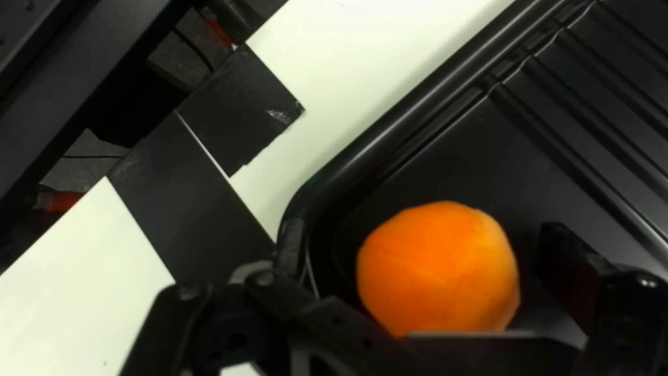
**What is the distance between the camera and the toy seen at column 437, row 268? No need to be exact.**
approximately 0.14 metres

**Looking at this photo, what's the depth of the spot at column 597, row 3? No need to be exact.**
approximately 0.18 metres

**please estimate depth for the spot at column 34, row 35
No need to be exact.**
approximately 0.24 metres

